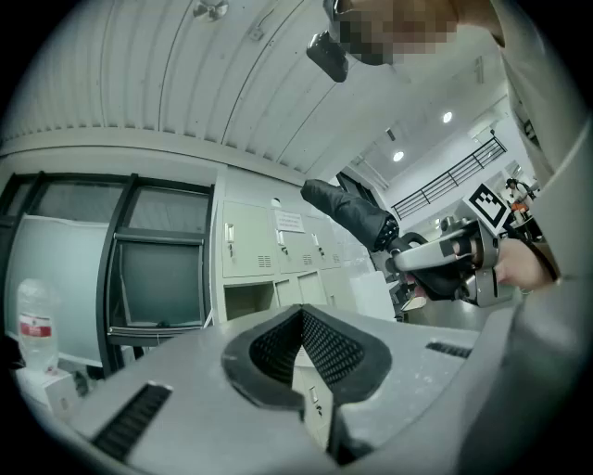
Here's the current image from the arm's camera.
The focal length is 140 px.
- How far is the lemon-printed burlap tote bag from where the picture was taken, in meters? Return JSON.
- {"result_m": null}
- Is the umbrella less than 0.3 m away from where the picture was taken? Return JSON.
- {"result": true}
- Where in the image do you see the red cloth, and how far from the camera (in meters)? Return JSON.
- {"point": null, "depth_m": null}
